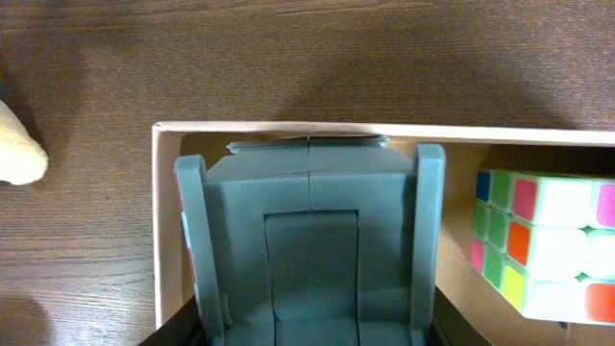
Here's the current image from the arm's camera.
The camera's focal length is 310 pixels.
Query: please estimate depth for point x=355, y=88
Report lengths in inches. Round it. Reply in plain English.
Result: Seen from the camera, point x=355, y=88 lies at a depth of 7 in.
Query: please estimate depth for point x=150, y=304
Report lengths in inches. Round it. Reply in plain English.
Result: Seen from the camera, point x=150, y=304 lies at a depth of 8 in.
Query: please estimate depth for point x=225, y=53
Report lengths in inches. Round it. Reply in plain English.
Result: Seen from the camera, point x=225, y=53 lies at a depth of 8 in.
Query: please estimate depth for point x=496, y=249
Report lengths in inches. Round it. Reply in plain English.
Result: Seen from the camera, point x=496, y=249 lies at a depth of 6 in.
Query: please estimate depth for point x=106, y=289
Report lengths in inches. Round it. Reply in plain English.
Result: Seen from the camera, point x=106, y=289 lies at a depth of 9 in.
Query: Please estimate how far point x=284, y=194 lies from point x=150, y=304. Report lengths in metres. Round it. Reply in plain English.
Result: Measured point to point, point x=284, y=194 and point x=150, y=304 are 0.20 m apart.
